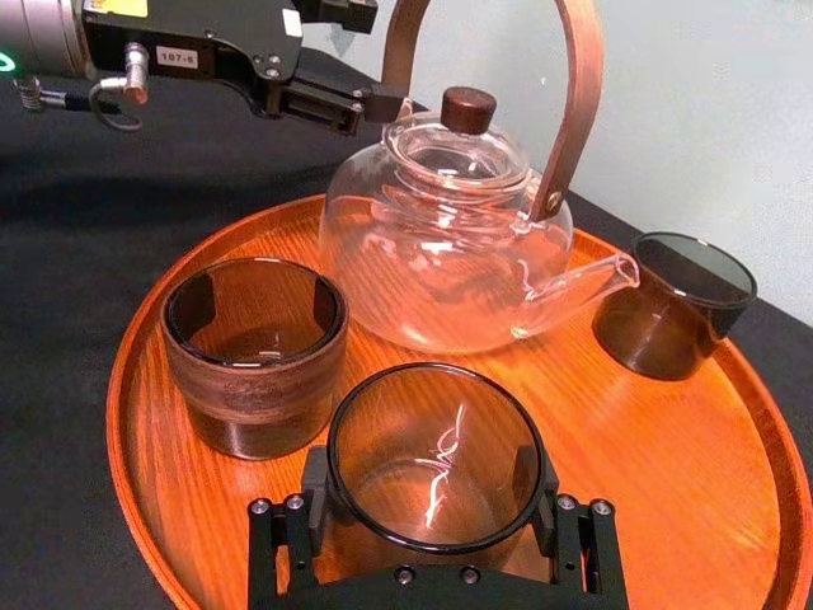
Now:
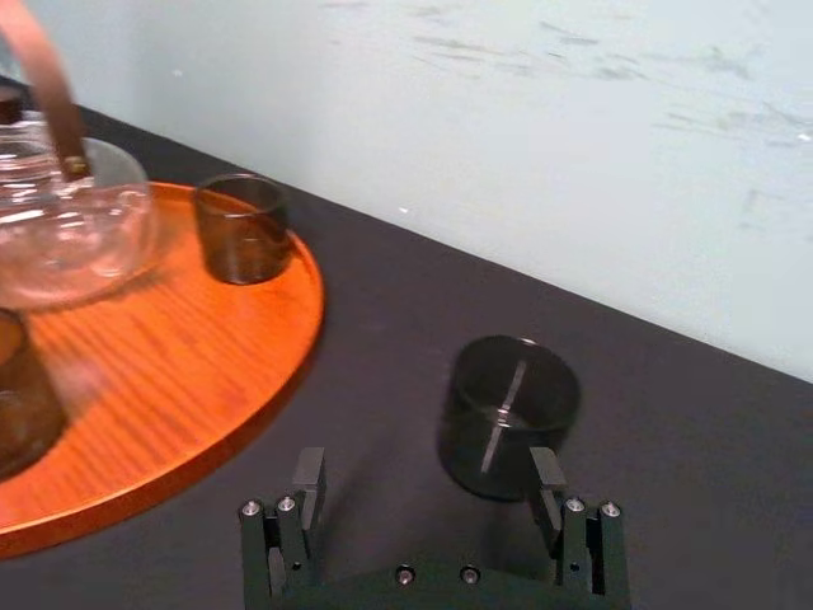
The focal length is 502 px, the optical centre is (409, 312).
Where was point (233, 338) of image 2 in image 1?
[650, 462]
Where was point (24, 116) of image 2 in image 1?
[489, 128]
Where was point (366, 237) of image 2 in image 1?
[762, 336]
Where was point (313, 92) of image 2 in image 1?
[736, 136]
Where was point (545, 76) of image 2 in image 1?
out of view
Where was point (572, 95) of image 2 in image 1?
out of view
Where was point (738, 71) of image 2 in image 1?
out of view
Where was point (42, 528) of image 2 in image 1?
out of view
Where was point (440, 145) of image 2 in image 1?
out of view
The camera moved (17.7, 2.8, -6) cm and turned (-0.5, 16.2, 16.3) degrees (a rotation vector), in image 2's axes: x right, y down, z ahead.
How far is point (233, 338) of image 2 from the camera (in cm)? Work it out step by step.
Match in image 1: (650, 462)
Lens distortion: small
Without the rotation = (650, 462) rotated by (0.5, -16.2, -16.3) degrees = (521, 396)
Parallax in x = 521 - 233 = 288 px
Pixels from centre = 521 - 409 = 112 px
Depth = (focal length × move right - pixels from centre × move ahead) / parallax = (502 × 17.7 - 112 × (-6)) / 288 = (8885.4 - (-672)) / 288 = 9557.4 / 288 = 33.2 cm
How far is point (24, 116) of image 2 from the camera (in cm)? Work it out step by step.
Match in image 1: (489, 128)
Lens distortion: small
Without the rotation = (489, 128) rotated by (0.5, -16.2, -16.3) degrees = (292, 126)
Parallax in x = 292 - 24 = 268 px
Pixels from centre = 292 - 409 = -117 px
Depth = (focal length × move right - pixels from centre × move ahead) / parallax = (502 × 17.7 - (-117) × (-6)) / 268 = (8885.4 - 702) / 268 = 8183.4 / 268 = 30.5 cm
